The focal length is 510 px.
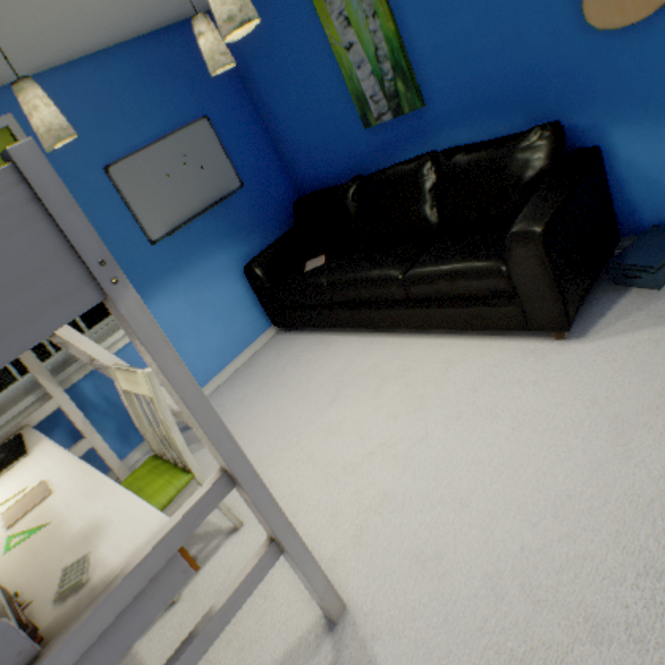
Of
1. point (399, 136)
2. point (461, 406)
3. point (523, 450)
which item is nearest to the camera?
point (523, 450)

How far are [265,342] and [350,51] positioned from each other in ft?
7.67

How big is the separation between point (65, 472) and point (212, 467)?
1074mm

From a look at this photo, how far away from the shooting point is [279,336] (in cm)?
439

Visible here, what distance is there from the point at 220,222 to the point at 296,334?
1.12 meters

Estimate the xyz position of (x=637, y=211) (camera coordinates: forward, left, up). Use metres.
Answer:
(3.06, -1.76, 0.71)

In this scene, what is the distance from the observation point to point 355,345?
12.0 feet

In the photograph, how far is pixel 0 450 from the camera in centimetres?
268

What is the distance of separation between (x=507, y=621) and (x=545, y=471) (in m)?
0.64

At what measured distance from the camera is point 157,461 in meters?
2.54

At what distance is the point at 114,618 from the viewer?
1364 mm

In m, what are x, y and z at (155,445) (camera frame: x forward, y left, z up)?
(2.63, 0.94, -0.60)

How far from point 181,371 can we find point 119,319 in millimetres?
230

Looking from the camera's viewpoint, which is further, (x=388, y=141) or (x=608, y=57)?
(x=388, y=141)

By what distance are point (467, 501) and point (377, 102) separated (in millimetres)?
2717

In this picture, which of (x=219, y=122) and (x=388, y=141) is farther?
(x=219, y=122)

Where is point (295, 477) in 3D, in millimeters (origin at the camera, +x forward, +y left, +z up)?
(2726, 209, -777)

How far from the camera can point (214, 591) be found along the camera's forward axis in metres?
2.29

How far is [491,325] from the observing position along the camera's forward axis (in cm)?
292

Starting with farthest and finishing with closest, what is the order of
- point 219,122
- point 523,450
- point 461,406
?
point 219,122
point 461,406
point 523,450

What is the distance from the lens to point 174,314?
12.5ft

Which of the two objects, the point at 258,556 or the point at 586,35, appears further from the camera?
the point at 586,35

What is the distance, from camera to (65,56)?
3.05m
